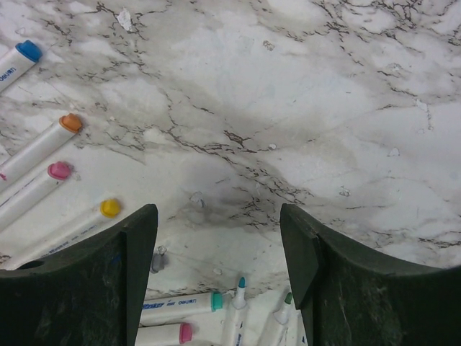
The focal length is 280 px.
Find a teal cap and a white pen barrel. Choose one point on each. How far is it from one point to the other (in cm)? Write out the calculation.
Teal cap: pixel (217, 297), depth ≈ 19.3 cm
White pen barrel: pixel (63, 130), depth ≈ 17.4 cm
Difference across the image ≈ 14.6 cm
Depth difference = 19.3 - 17.4 = 1.9 cm
Straight-line distance = √(difference across the image² + depth difference²) = √(14.6² + 1.9²) = 14.7 cm
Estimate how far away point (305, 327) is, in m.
0.104
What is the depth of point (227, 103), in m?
0.181
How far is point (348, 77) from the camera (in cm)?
17.8
